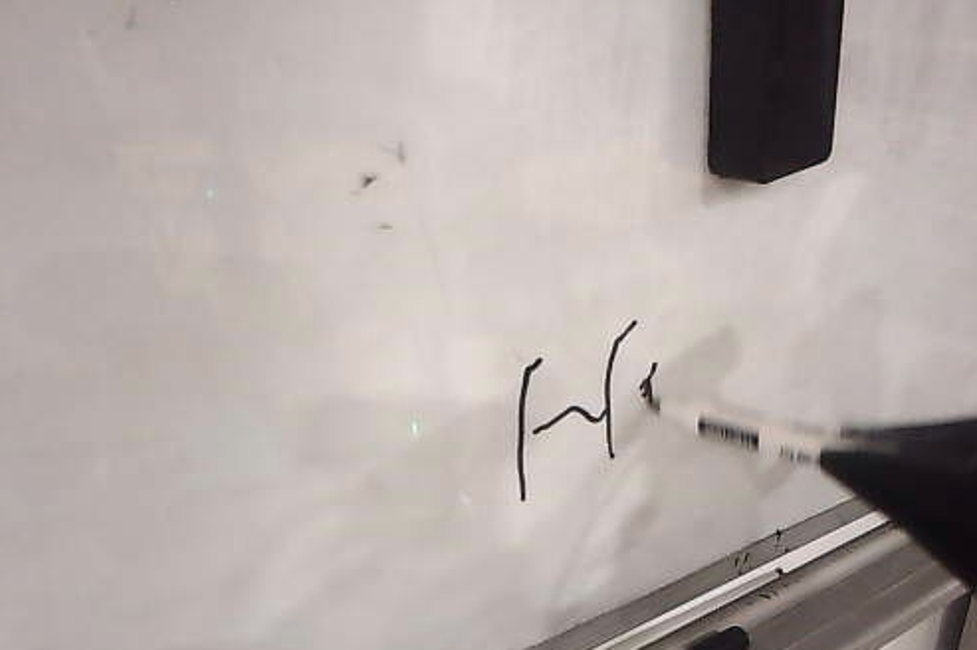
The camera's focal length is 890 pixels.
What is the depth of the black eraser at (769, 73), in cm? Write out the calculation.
True span ≈ 5.3 cm
Edges: (707, 72), (836, 76)
Apparent span = √((836 - 707)² + (76 - 72)²) = 129 px
Depth = focal length · true span / apparent span = 890 · 5.3 / 129 = 36.6 cm
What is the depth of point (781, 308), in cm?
45.1
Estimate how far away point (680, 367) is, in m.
0.42
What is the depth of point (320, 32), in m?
0.26
